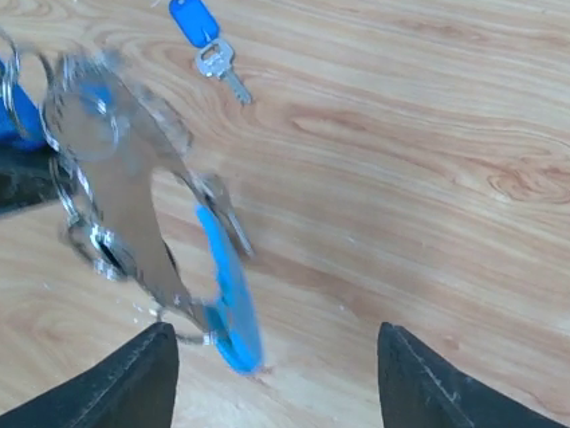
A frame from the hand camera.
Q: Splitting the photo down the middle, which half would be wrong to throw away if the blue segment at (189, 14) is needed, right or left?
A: left
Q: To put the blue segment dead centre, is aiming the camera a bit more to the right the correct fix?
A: no
